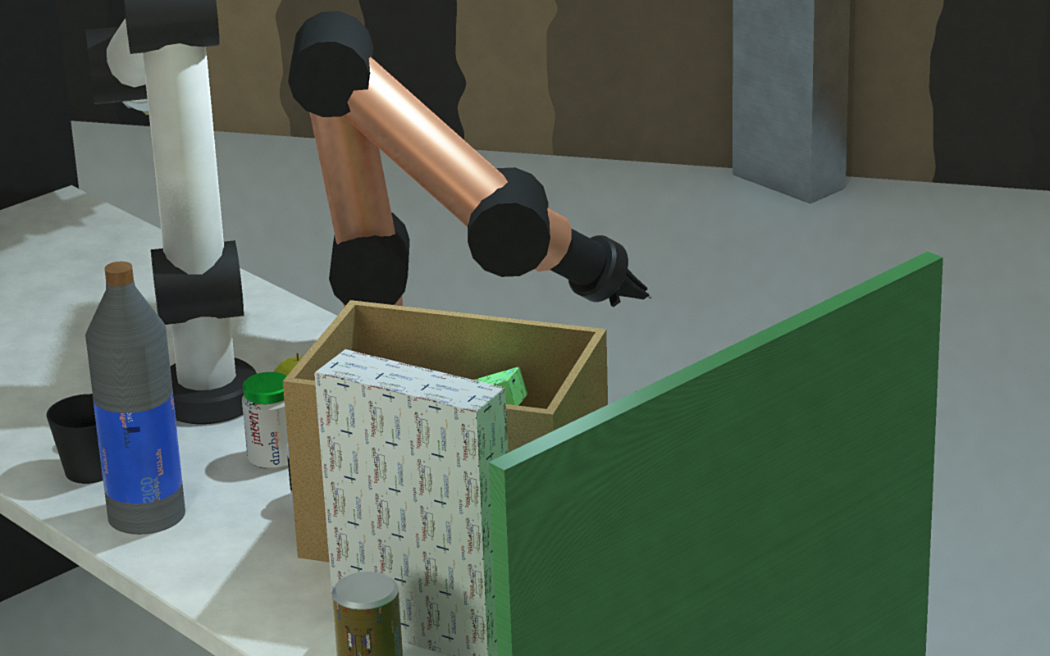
**Could you estimate how far the cup at <76, 438> is from the camera, in feet?**
9.8 ft

**is the camera less than 20 ft away from the jar at <265, 420>
(Y/N)**
Y

**Where along the depth axis is the box at <414, 492>, counting from the camera, in feet?**
8.6 ft

**Any idea how far the box at <414, 492> is from the bottle at <134, 408>, in feet?**
1.3 ft

**How far off is point <956, 555> from whoever took this picture, in feet?**
13.1 ft

**For this image, determine the depth of the bottle at <134, 408>. Report lengths in feet.**
9.3 ft

**What distance separates point <432, 598> from the camera, in feet?**
8.7 ft

